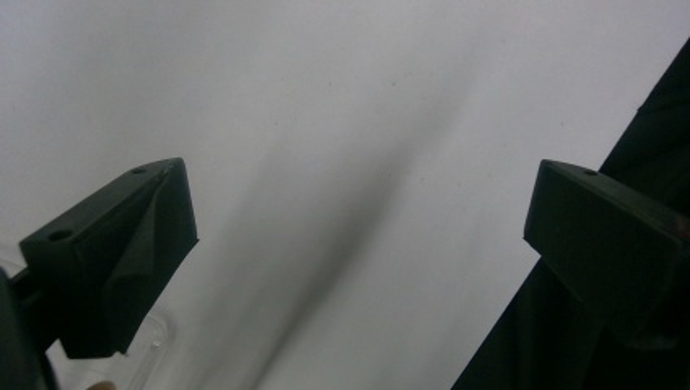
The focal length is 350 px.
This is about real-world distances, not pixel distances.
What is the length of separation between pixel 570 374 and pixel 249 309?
0.203 meters

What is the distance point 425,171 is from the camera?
0.141 metres

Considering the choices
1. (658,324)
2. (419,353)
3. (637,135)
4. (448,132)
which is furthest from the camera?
(637,135)

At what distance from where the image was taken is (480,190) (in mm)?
147

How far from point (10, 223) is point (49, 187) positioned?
0.69 inches

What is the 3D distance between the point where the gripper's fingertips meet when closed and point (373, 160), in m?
0.030

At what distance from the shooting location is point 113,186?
7.2cm

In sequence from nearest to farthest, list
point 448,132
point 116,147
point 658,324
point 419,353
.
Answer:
1. point 658,324
2. point 116,147
3. point 448,132
4. point 419,353

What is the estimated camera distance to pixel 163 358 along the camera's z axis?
138 millimetres

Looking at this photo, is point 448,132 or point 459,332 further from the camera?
point 459,332

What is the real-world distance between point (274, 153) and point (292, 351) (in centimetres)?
8.3

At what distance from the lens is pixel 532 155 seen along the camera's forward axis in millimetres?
148

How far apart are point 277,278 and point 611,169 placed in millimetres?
211

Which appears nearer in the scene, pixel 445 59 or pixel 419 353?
pixel 445 59

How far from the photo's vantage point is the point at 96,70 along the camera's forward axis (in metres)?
0.111

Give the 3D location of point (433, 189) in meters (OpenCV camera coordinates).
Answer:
(0.036, -0.002, 0.143)

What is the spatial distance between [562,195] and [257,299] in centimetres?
11.1

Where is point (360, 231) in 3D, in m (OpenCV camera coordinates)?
(0.006, 0.014, 0.141)

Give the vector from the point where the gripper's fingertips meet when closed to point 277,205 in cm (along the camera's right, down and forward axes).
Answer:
(-3.0, 0.8, 2.5)

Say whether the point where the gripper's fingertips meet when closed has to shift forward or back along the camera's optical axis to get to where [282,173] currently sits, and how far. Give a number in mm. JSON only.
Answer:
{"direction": "forward", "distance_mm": 22}

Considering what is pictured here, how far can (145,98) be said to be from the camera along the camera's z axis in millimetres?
116

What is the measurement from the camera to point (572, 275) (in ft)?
0.262

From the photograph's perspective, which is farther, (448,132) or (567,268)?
(448,132)

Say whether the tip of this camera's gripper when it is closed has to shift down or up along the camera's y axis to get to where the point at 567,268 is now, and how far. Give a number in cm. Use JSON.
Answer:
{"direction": "down", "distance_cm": 2.2}

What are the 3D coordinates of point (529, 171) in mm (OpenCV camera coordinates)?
(78, -10, 149)

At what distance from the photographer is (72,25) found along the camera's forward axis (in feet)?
0.352

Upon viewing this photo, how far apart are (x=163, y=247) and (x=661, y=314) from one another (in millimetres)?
97
